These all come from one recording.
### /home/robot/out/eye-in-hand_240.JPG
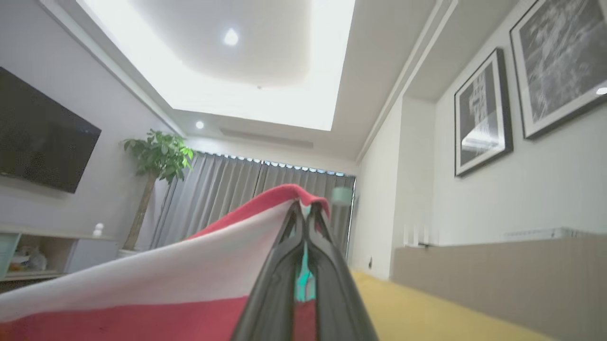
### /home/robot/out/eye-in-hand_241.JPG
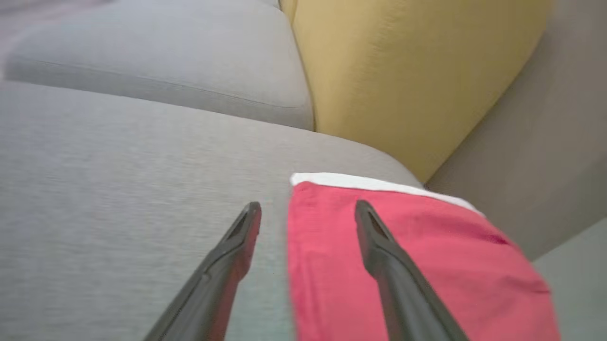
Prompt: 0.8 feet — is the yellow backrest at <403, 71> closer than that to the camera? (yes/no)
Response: No

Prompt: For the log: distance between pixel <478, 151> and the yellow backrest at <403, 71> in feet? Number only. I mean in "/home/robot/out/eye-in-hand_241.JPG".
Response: 1

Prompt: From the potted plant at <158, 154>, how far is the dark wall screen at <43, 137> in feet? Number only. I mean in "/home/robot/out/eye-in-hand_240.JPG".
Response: 4

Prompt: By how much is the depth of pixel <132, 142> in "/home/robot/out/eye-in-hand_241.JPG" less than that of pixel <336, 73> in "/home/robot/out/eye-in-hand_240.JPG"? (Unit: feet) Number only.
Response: 6

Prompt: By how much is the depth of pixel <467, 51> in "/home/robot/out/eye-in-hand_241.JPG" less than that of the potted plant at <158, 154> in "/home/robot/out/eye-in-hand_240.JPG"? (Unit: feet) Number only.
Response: 9

